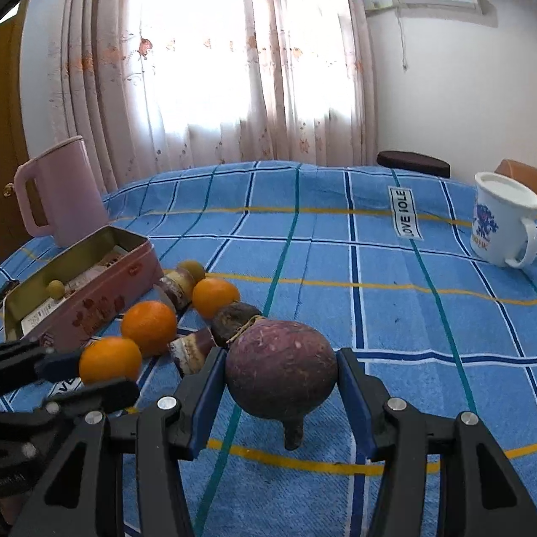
pixel of the purple fruit: <281, 369>
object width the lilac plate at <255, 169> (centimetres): not in view
